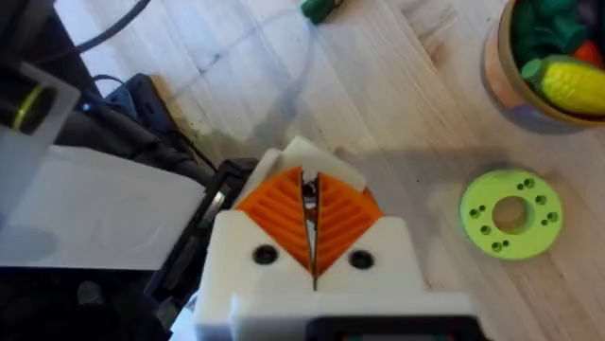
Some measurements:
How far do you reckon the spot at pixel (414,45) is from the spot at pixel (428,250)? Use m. Straight line: 0.218 m.
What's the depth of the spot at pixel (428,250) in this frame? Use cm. About 37.0 cm.
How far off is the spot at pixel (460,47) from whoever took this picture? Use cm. About 35.7 cm.
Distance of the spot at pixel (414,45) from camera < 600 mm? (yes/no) Yes.
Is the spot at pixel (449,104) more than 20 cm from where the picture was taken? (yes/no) Yes.
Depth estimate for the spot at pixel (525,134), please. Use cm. The spot at pixel (525,134) sits about 34.8 cm away.
